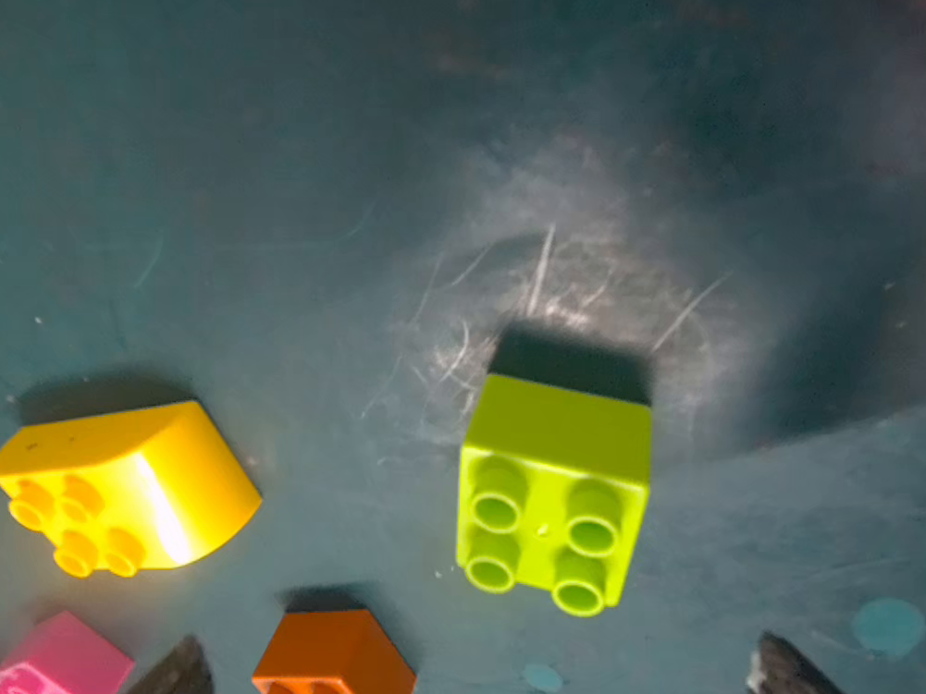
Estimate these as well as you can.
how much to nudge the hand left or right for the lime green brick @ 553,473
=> Close to 0.5 in right.
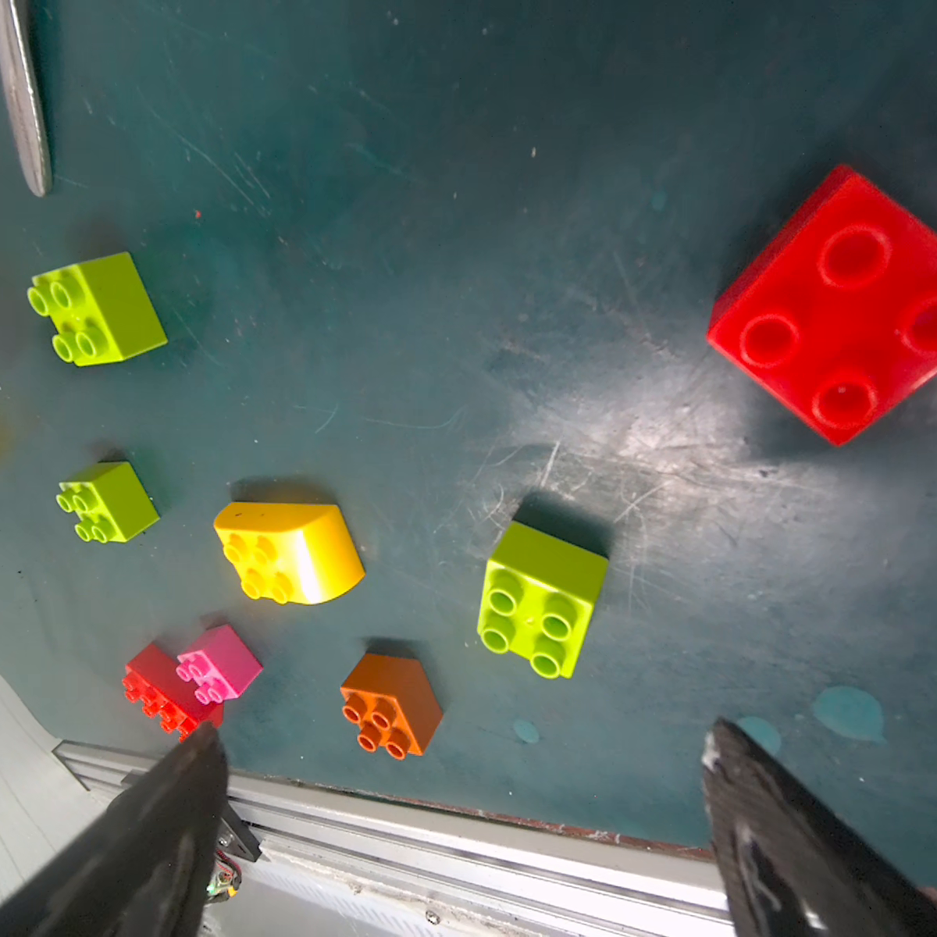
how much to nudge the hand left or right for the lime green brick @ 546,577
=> Close to 1.0 in right.
